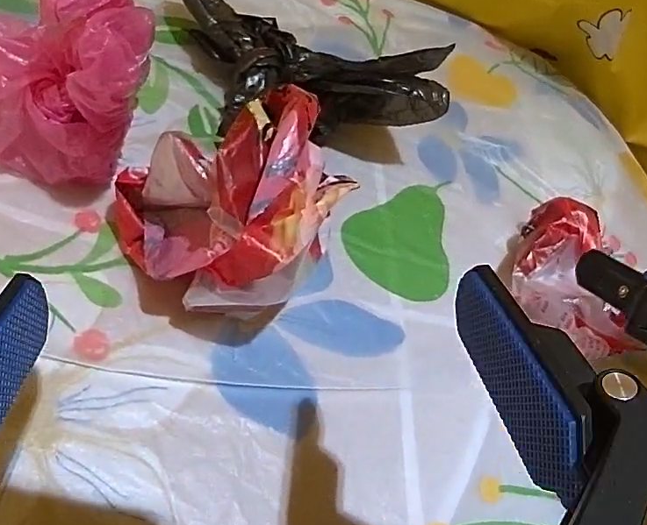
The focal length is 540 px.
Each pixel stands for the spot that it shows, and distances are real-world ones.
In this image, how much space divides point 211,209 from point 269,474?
3.56 inches

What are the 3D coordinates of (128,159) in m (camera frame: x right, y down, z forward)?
(-0.087, -0.044, 0.224)

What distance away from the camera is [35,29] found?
0.15 meters

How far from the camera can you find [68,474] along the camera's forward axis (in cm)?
14.0

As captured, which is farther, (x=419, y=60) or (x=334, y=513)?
(x=419, y=60)

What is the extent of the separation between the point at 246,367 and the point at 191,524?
6.2cm

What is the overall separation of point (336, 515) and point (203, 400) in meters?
0.06

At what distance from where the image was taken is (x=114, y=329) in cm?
17.6

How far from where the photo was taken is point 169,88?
0.867ft

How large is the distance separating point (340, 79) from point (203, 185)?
0.392 ft

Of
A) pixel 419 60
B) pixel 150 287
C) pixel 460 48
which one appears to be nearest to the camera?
pixel 150 287

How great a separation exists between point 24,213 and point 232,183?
0.307 ft

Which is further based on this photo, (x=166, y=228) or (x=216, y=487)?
(x=166, y=228)

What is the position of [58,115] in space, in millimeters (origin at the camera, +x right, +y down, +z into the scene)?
(-92, -49, 164)

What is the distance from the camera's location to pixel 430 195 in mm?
300

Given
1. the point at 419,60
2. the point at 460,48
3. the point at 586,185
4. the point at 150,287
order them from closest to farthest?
the point at 150,287 < the point at 419,60 < the point at 586,185 < the point at 460,48

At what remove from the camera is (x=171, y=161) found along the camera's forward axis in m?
0.17

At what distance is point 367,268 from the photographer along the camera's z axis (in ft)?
0.80

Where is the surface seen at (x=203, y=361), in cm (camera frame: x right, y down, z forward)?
(-4.1, 3.6, 18.4)

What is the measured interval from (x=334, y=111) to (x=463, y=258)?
10.4cm

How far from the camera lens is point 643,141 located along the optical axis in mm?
573

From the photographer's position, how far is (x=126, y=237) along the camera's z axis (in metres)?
0.19

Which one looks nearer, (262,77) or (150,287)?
(150,287)
